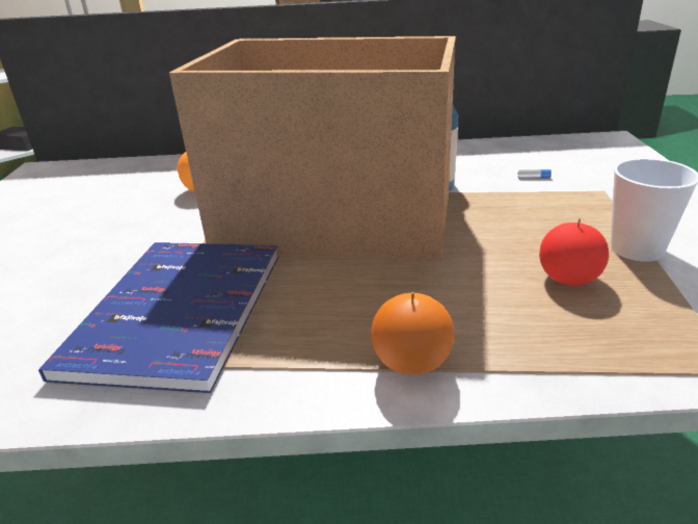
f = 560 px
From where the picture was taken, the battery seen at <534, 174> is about 33.8 inches away.
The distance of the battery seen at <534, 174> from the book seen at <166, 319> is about 23.1 inches.
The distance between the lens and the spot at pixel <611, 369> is 19.3 inches.
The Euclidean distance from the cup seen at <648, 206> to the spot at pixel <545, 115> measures 21.0 inches.
